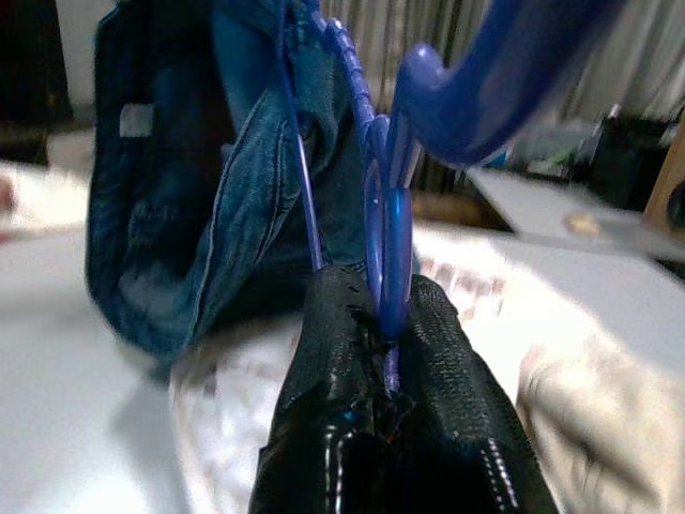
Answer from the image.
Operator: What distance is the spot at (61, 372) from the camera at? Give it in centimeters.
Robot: 32.8 cm
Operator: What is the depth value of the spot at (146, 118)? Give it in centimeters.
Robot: 30.5 cm
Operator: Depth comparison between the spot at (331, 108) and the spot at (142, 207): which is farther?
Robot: The spot at (142, 207)
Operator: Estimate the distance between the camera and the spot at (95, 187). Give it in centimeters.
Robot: 31.8 cm
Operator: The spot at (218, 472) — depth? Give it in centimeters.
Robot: 26.2 cm
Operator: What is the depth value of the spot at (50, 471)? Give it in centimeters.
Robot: 25.8 cm
